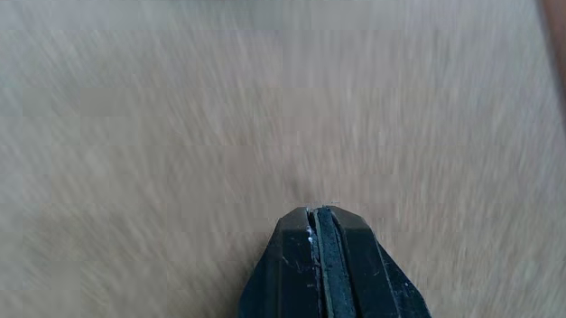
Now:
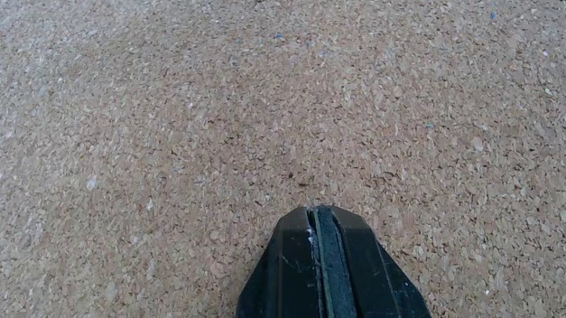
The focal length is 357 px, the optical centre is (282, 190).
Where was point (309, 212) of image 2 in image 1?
on the gripper
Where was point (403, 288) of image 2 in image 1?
on the gripper
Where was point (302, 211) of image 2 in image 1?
on the gripper
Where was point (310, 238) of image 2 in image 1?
on the gripper
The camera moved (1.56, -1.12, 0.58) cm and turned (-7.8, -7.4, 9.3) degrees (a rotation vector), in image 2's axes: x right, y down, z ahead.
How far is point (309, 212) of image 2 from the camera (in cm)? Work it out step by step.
In image 1: it moves with the camera, so can't triangulate
Depth ≈ 9.1 cm
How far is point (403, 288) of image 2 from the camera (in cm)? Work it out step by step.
In image 1: it moves with the camera, so can't triangulate
Depth ≈ 6.7 cm
